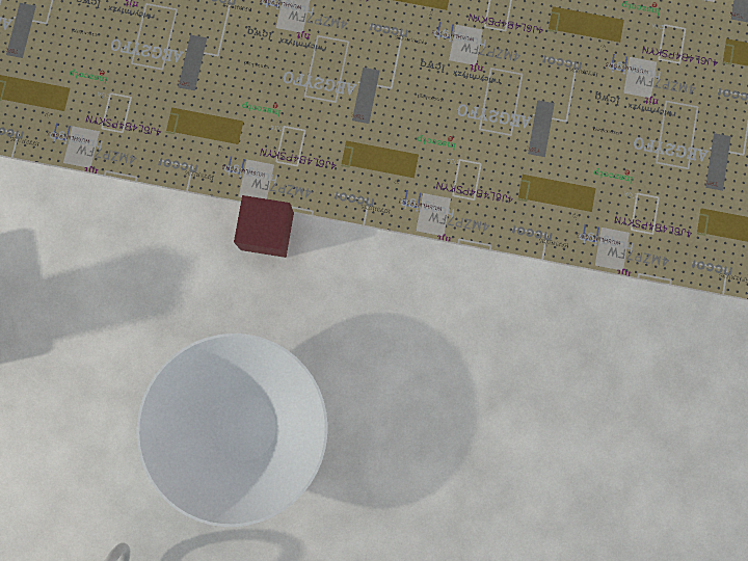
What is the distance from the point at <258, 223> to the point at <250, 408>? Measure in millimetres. 185
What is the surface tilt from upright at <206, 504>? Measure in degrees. 35
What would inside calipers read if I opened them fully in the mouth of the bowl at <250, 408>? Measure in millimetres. 171
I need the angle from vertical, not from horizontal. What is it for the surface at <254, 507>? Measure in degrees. 35
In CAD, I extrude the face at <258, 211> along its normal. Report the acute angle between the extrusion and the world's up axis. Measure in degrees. 0
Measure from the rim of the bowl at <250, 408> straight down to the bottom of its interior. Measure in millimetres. 69
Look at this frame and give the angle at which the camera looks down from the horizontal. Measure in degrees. 82
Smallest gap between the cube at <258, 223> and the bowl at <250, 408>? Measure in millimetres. 91
